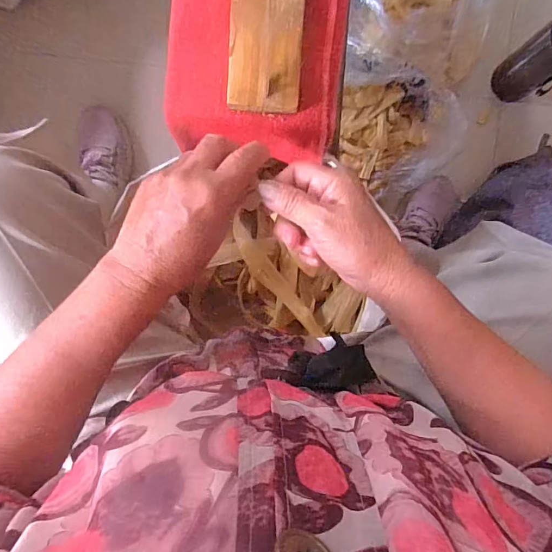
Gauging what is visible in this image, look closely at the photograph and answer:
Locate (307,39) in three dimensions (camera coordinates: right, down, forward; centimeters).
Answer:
(2.8, -19.9, 39.1)

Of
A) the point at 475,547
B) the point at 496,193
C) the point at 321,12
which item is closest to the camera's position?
the point at 475,547

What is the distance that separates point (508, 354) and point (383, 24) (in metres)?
0.610

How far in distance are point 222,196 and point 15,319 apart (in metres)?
0.220

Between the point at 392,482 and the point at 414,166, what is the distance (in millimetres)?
634

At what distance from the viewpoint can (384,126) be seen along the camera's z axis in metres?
0.751

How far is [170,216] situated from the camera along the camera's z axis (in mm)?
304

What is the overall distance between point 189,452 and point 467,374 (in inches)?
8.24

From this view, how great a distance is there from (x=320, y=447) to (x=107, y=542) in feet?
0.376

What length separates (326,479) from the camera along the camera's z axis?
0.714 feet

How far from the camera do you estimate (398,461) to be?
8.96 inches

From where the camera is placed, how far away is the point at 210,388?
0.280 m

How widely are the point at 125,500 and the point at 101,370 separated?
13.6 cm

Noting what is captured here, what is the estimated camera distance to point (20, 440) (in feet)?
0.930

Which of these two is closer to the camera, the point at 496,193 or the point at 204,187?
the point at 204,187

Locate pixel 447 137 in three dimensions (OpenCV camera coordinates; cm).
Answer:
(28.6, -22.7, 73.9)

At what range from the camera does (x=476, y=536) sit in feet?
0.665

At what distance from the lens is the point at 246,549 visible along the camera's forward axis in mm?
177

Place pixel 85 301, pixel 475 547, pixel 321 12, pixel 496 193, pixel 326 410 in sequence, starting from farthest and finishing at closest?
pixel 496 193 → pixel 321 12 → pixel 85 301 → pixel 326 410 → pixel 475 547

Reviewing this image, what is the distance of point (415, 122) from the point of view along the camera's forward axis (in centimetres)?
75.4

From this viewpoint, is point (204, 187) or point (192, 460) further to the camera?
point (204, 187)

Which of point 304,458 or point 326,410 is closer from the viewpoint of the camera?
point 304,458

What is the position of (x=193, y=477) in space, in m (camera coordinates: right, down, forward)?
(-0.039, 0.098, 0.203)
